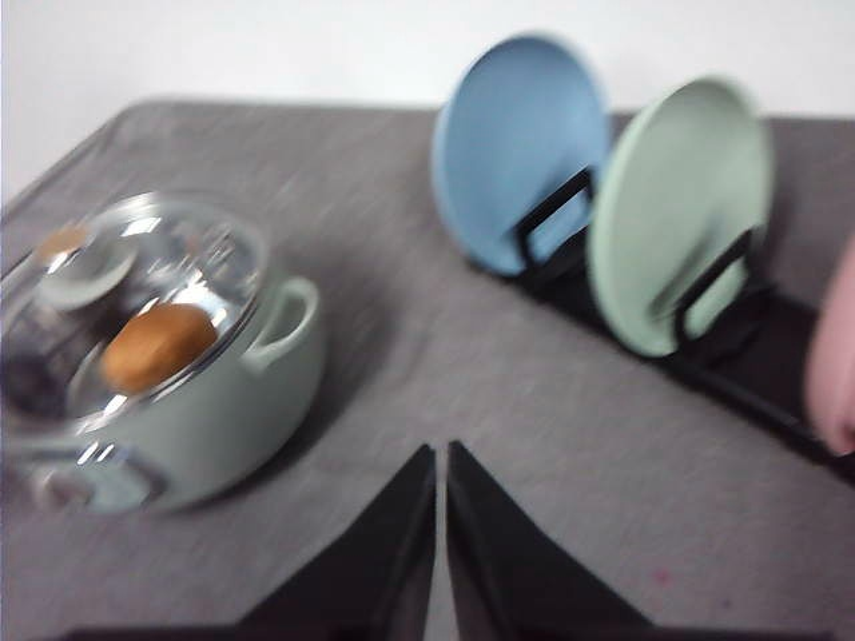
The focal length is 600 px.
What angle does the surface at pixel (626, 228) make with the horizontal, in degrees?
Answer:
83
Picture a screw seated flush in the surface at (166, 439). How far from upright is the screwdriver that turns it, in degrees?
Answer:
86
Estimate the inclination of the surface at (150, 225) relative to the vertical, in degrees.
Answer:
19
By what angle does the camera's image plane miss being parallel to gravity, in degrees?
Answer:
47
